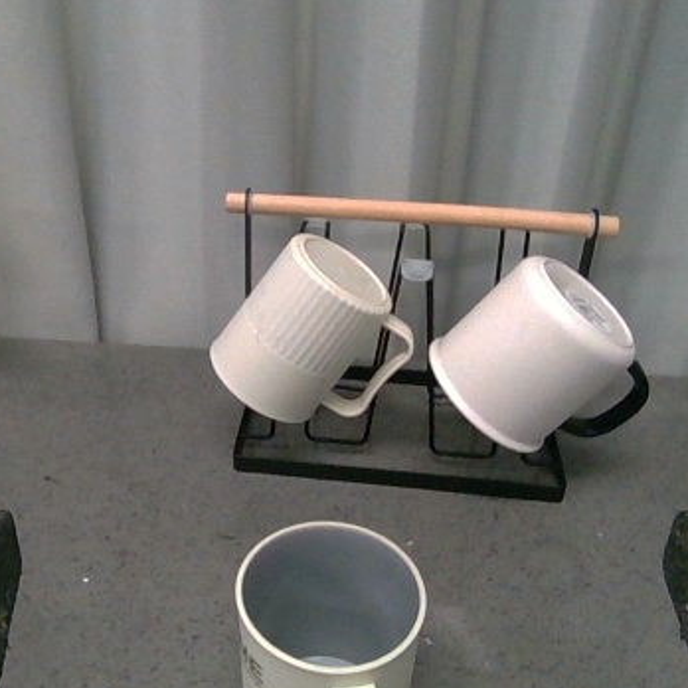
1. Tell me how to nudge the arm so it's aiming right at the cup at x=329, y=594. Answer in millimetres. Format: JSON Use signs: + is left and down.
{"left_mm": -24, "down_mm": 228}
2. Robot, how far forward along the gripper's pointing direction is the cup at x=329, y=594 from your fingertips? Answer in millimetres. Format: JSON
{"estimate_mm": 203}
